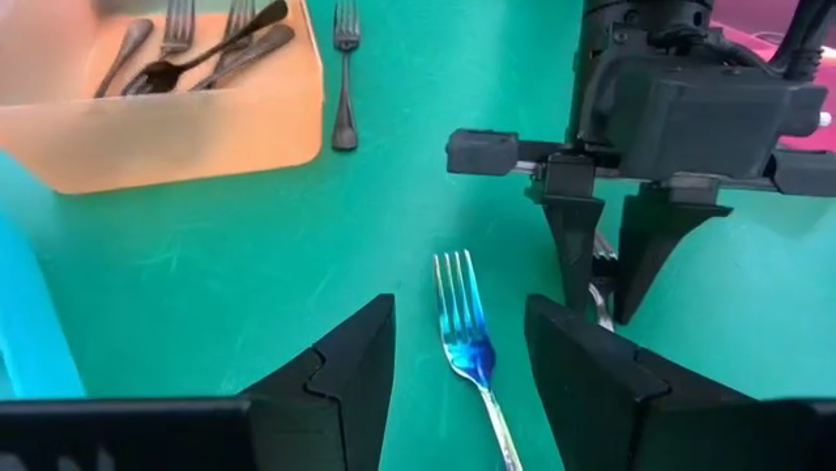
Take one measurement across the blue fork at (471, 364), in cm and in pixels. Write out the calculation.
True size ~ 2.2 cm
Endpoints: (453, 369), (493, 358)
Size in the image = sqrt((493 - 453)**2 + (369 - 358)**2) = 41 px
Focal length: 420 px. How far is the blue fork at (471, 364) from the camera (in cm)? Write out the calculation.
Distance from the camera = focal length * true size / size in the image = 420 * 2.2 / 41 = 22.5 cm
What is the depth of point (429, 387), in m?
0.208
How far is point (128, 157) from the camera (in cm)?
24.5
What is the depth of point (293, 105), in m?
0.251
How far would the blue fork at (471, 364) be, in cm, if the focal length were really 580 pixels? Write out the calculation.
Distance from the camera = focal length * true size / size in the image = 580 * 2.2 / 41 = 31.1 cm
